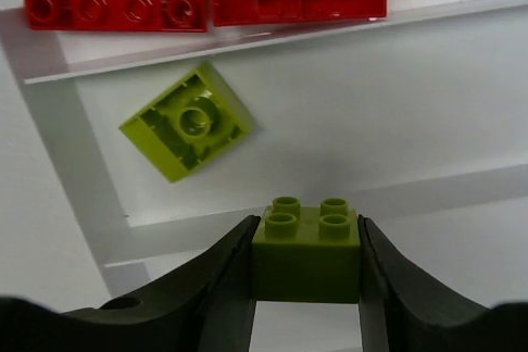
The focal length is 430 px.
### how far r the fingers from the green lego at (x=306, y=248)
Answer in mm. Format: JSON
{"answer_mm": 28}

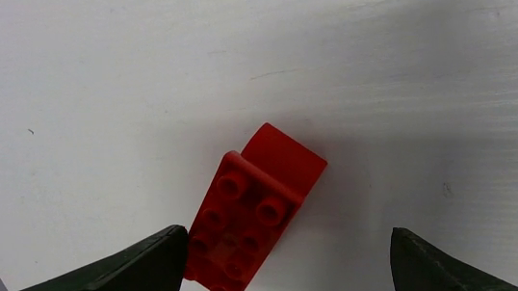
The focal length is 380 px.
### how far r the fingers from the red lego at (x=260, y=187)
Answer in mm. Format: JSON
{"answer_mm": 28}

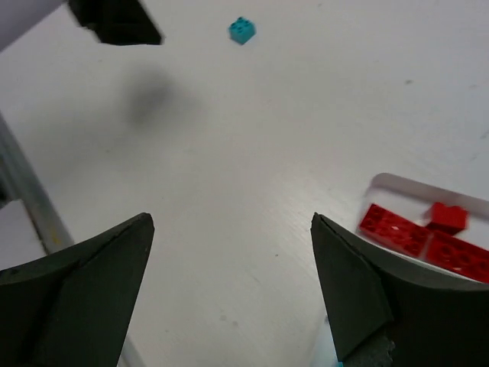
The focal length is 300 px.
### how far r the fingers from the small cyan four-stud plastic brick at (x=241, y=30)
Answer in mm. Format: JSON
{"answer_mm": 421}

